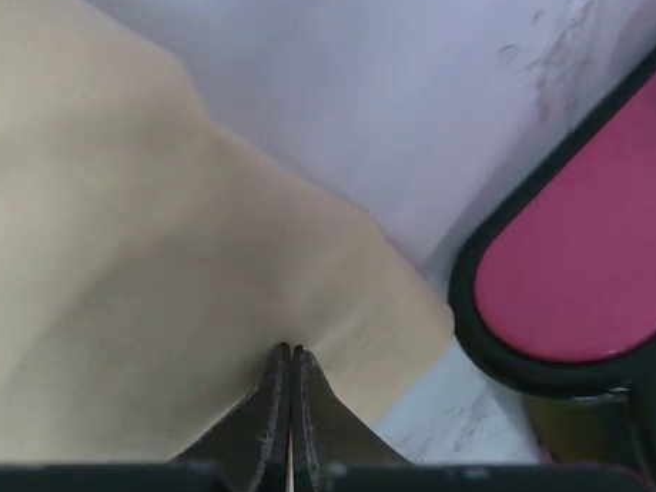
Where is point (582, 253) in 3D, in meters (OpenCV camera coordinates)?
(0.068, 0.002, 0.152)

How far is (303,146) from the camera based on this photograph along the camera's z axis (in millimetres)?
126

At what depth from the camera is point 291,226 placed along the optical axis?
13.2 centimetres

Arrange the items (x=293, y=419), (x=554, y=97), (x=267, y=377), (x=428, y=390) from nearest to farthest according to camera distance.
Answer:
(x=293, y=419), (x=267, y=377), (x=554, y=97), (x=428, y=390)

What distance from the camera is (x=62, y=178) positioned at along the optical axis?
99 mm

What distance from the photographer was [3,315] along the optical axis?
102 mm

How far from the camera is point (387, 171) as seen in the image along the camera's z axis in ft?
0.473

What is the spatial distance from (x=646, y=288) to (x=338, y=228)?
0.252 ft

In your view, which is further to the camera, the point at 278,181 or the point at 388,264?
the point at 388,264

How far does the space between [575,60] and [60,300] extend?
15.2cm

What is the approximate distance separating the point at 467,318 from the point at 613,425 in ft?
0.146

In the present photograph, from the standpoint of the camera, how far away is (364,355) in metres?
0.166

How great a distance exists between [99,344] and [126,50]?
60 millimetres

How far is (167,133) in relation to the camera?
0.346 ft

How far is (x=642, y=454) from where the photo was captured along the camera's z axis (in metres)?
0.120

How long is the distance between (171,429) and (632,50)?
0.177 meters

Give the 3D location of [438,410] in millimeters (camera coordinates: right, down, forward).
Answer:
(43, 63, 214)

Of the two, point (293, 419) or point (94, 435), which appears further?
point (94, 435)

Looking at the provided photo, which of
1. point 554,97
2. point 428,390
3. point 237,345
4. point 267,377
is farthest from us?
point 428,390

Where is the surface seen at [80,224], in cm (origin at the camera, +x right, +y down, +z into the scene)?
(-4.7, -0.4, 10.4)

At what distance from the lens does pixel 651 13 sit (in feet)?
0.583
